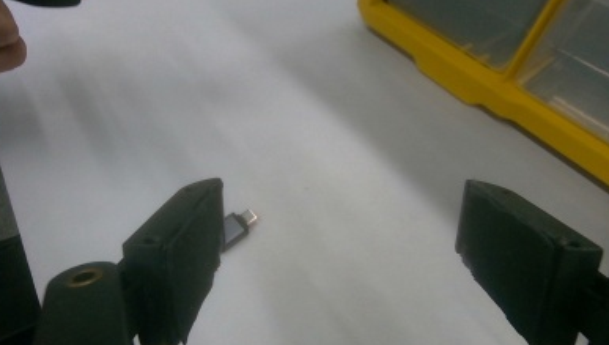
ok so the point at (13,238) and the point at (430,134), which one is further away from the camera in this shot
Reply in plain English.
I think the point at (430,134).
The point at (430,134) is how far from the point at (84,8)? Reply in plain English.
They're about 31.1 cm apart.
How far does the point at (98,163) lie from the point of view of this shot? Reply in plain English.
21.0 cm from the camera.
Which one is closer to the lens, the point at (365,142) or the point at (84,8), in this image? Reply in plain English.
The point at (365,142) is nearer the lens.
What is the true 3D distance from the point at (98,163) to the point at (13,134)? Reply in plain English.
It comes to 6.4 cm.
